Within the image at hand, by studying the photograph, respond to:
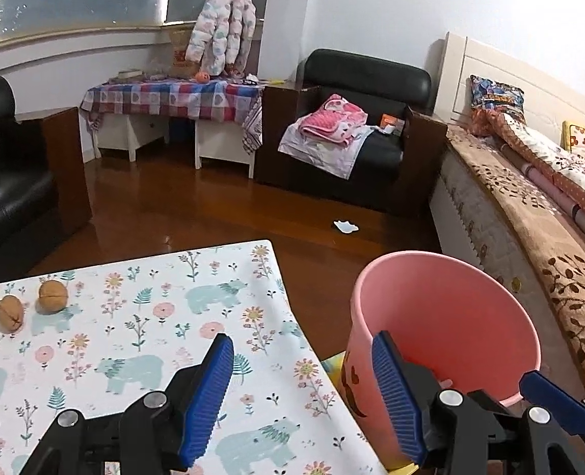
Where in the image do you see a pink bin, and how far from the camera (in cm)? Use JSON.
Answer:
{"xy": [448, 317], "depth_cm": 38.3}

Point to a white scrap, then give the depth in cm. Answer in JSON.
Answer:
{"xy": [345, 226], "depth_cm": 142.3}

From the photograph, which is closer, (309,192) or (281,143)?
(281,143)

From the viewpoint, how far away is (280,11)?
5.556 feet

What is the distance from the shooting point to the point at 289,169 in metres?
1.593

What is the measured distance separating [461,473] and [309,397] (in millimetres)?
203

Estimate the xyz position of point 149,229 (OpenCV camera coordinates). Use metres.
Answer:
(-0.623, -0.043, 1.270)

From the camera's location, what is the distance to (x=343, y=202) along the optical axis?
160.3cm

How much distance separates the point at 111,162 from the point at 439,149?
200.8 centimetres

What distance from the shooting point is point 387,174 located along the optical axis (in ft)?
4.744

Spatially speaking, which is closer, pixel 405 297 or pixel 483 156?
pixel 405 297

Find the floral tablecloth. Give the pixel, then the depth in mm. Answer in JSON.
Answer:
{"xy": [114, 373], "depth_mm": 223}

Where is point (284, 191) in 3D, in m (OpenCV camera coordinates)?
(-0.045, -0.245, 1.668)

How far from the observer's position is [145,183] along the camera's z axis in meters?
1.627

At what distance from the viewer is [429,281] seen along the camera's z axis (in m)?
0.377

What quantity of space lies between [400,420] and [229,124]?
1719mm

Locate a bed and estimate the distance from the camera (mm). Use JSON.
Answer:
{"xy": [563, 241], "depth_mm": 518}

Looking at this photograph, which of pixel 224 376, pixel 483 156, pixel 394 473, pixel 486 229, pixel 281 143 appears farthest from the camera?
pixel 281 143

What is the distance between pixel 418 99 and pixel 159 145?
5.982 ft

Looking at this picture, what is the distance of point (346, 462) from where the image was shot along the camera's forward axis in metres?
0.181

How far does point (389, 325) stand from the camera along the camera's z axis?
16.07 inches
